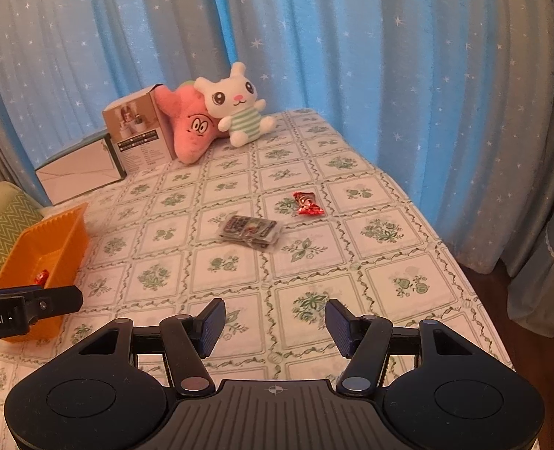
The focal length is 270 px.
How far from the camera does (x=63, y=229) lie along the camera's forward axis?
1.380 feet

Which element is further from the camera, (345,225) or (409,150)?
(409,150)

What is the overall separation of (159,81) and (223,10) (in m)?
0.329

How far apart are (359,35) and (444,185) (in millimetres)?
649

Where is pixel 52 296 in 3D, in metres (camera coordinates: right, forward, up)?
(-0.147, 0.131, -0.044)

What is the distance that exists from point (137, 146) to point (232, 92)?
0.262m

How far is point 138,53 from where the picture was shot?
68.2 centimetres

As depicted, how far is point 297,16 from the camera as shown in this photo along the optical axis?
60.0 cm

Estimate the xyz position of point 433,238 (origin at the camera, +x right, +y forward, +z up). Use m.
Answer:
(0.196, 0.304, -0.015)

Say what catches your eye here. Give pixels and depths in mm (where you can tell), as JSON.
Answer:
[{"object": "orange tray", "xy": [60, 234], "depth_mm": 422}, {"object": "small red candy", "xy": [307, 204], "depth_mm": 374}, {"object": "dark clear-wrapped snack pack", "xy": [250, 229]}, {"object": "green cushion", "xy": [3, 227]}]

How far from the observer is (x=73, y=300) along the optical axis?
0.145m

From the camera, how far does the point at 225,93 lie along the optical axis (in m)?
0.531

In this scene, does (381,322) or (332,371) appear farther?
(332,371)

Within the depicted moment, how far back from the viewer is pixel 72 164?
551 millimetres

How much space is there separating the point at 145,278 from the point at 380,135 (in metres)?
0.800

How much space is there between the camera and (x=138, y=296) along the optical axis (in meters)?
0.315

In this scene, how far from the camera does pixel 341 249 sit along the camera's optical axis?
32.2cm

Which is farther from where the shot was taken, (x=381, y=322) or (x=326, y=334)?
(x=326, y=334)
